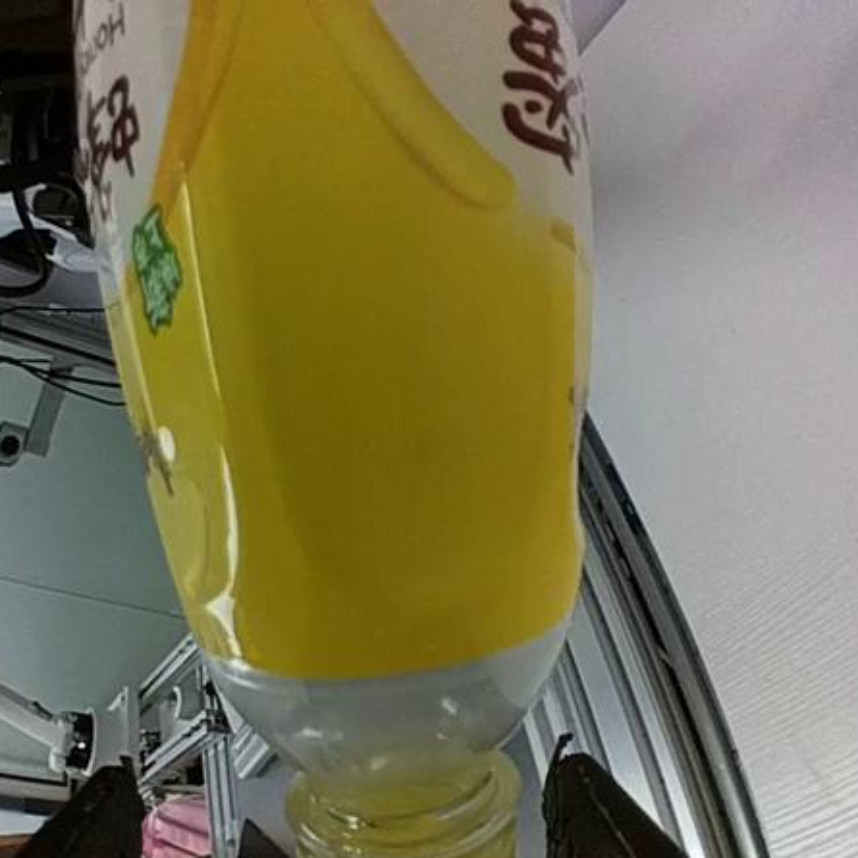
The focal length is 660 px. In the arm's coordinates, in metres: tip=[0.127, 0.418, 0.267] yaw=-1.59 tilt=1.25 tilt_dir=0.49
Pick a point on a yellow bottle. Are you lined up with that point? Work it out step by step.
Yellow bottle: at (344, 207)
Where the gripper would land if lowered straight down: (838, 735)
Gap right in the image ≈ 0.059 m (measured parallel to the ground, though from here the point appears left of the landing spot)
Gap up in the image ≈ 0.044 m
Image right, in the arm's axes = (cos(yaw), sin(yaw)) = (cos(-1.59), sin(-1.59)) = (-0.019, -1.000)
Image up, in the arm's axes = (-sin(yaw), cos(yaw)) = (1.000, -0.019)
Move = gap right * image right + gap up * image up = 0.059 * (-0.019, -1.000) + 0.044 * (1.000, -0.019) = (0.043, -0.060) m
Target = tip + move = (0.127, 0.418) + (0.043, -0.060) = (0.170, 0.358) m
Distance to move = sqrt(0.043^2 + (-0.060)^2) = 0.074 m
Lined up (within 0.02 m)? 0.074 >= 0.02, so no
